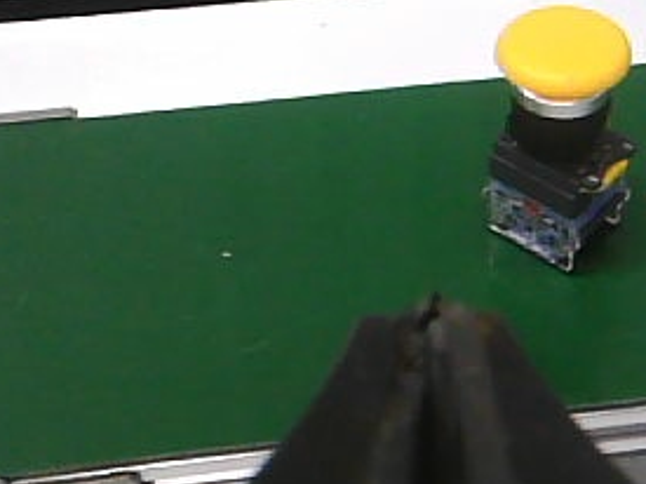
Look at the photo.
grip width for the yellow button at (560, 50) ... 3.6 cm
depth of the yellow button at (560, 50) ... 31.3 cm
